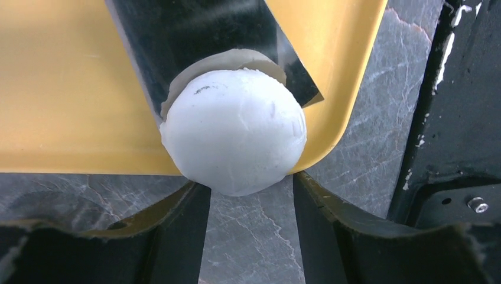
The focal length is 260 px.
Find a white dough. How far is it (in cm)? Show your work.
Pixel: (234, 126)
Edge pixels: (176, 98), (295, 164)
Span in pixels = √((295 − 176)² + (164 − 98)²) = 136 px
Actual span ≈ 5.8 cm
Distance = focal length × actual span / span in pixels = 260 × 5.8 / 136 = 11.1 cm
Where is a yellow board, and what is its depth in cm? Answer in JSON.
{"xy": [78, 127], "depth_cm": 12.4}
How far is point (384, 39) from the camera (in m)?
0.115
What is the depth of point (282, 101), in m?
0.103
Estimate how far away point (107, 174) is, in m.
0.145
